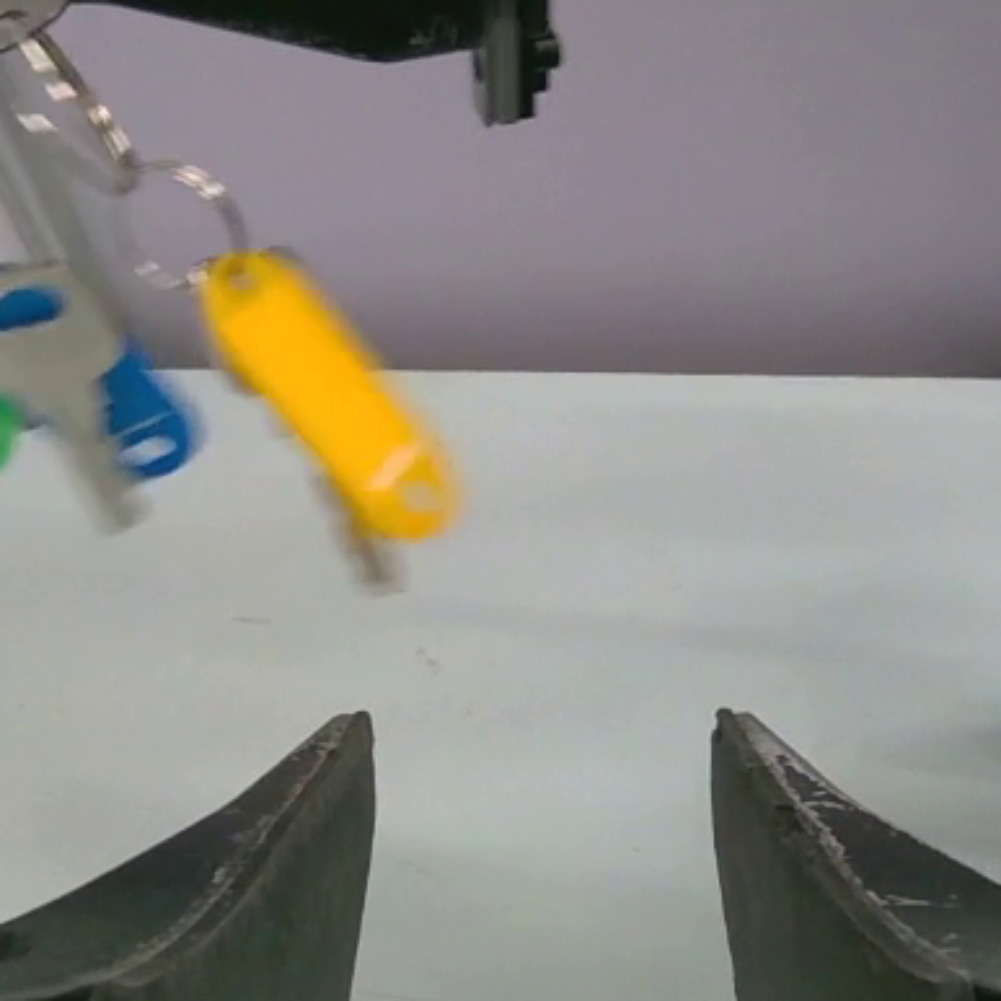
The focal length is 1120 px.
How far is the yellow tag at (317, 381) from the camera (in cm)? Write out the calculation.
Real size: about 4.8 cm
Opposite edges: (215, 260), (441, 526)
Apparent size = sqrt((441 - 215)^2 + (526 - 260)^2) = 349 px
Depth = focal length * real size / apparent size = 1120 * 4.8 / 349 = 15.4 cm
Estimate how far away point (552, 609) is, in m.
0.566
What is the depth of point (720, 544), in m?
0.580
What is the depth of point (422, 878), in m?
0.458
